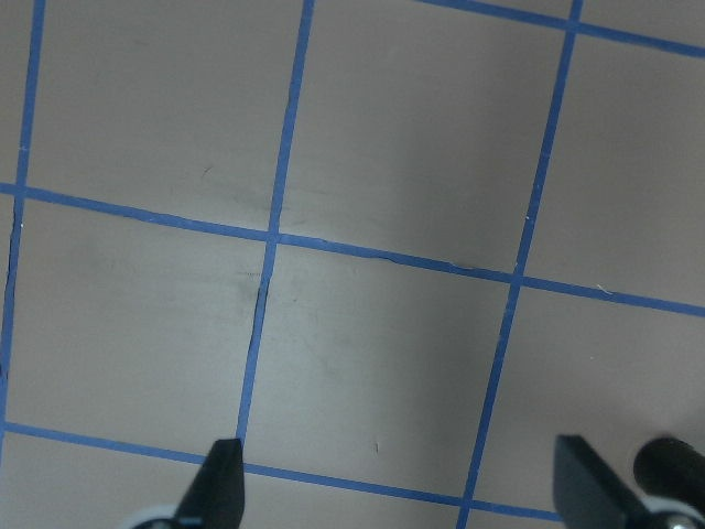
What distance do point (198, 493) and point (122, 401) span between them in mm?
449

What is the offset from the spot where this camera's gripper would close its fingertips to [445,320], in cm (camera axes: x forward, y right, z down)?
(34.1, 7.5, -0.3)

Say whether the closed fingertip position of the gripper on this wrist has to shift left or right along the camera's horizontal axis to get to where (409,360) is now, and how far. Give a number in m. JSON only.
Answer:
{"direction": "right", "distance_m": 0.040}

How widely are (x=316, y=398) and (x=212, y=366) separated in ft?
0.356

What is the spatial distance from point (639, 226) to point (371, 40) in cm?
31.0

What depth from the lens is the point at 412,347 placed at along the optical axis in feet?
1.656

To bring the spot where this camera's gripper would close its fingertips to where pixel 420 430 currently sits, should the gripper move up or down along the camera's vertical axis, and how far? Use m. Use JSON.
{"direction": "down", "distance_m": 0.111}

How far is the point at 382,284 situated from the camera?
49.6cm

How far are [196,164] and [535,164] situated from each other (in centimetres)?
32.0

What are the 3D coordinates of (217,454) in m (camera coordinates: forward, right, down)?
(0.134, -0.037, 0.050)

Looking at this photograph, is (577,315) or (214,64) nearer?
(214,64)

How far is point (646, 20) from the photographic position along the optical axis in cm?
46.4

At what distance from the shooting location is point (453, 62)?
0.468 m

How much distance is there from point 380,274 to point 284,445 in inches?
7.88

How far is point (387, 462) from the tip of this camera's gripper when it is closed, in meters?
0.389

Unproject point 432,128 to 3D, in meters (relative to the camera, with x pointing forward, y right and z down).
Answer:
(0.476, 0.070, -0.126)

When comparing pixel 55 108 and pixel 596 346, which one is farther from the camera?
pixel 596 346

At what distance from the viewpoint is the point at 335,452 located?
0.519m

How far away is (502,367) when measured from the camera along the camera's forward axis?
1.670ft

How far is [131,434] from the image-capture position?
51.4cm

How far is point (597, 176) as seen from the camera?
484 mm

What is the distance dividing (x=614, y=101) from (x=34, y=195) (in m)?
0.552

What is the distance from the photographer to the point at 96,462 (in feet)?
1.697

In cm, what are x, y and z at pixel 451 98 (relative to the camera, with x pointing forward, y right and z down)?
(47.3, 8.7, -15.3)

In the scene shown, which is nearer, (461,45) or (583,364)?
(461,45)
